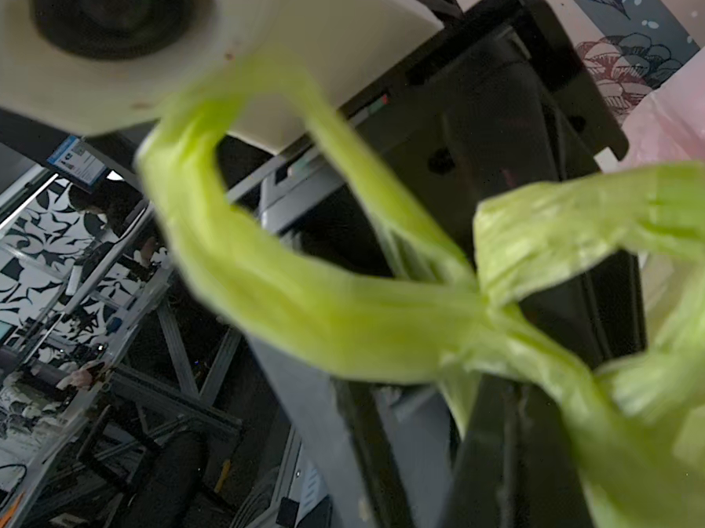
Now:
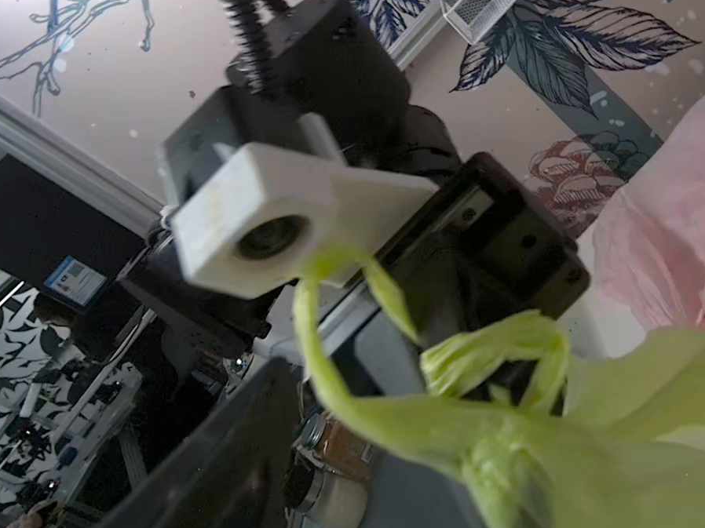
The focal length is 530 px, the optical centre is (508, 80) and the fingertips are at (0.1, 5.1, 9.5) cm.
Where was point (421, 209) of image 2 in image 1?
[415, 51]
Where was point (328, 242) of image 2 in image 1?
[250, 57]
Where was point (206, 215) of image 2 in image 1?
out of view
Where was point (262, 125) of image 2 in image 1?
out of view
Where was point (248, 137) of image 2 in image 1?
out of view
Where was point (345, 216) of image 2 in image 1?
[289, 14]
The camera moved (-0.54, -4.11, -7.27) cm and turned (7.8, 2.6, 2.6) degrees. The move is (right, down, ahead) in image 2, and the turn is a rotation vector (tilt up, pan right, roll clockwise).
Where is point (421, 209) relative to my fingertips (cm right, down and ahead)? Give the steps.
Match in image 1: (415, 51)
Lens distortion: small, but non-square pixels can throw off triangulation
Depth by eye ≈ 20.5 cm
Right of the camera ≈ -3.4 cm
Down from the camera ≈ 4.7 cm
From the fingertips = (right, down, depth) − fingertips = (-3.4, 4.7, 20.5) − (0.1, 5.1, 9.5) = (-3.5, -0.4, 11.0) cm
If I closed now, would that point be between the fingertips? no
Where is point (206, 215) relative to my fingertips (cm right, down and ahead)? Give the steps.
Match in image 1: out of view, so can't triangulate
Depth by eye ≈ 13.8 cm
Right of the camera ≈ -7.9 cm
Down from the camera ≈ 3.3 cm
From the fingertips = (right, down, depth) − fingertips = (-7.9, 3.3, 13.8) − (0.1, 5.1, 9.5) = (-8.0, -1.8, 4.3) cm
If I closed now, would that point be between the fingertips? no
